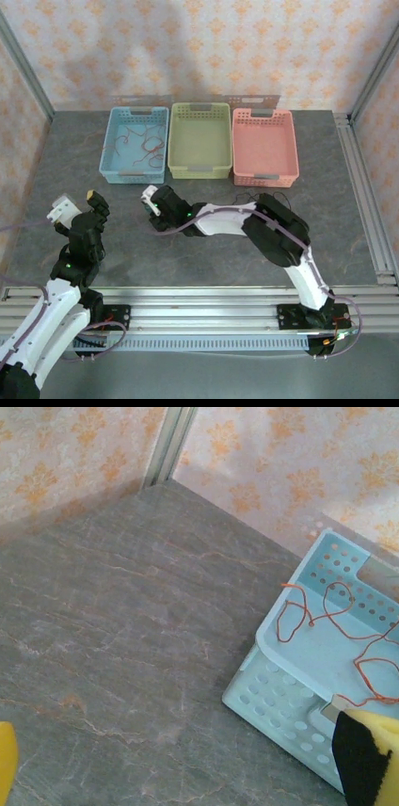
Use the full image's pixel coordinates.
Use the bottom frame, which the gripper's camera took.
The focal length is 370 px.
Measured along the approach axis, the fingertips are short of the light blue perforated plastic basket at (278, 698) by 148 millimetres.
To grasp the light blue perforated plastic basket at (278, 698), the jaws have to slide right.
